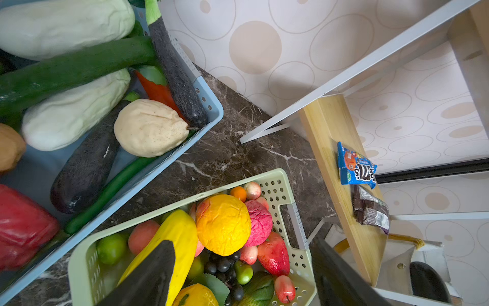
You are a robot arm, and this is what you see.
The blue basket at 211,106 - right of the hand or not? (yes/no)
no
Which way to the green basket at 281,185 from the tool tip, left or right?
right
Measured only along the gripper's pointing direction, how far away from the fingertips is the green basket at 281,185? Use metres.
approx. 0.20 m
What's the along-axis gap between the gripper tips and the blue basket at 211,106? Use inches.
approx. 8 in
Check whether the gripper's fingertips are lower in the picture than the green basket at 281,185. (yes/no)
yes
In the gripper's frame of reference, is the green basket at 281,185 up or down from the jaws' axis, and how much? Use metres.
down: 0.11 m
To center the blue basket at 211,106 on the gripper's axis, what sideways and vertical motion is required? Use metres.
left: 0.04 m; up: 0.03 m
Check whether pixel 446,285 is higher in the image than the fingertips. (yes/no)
no
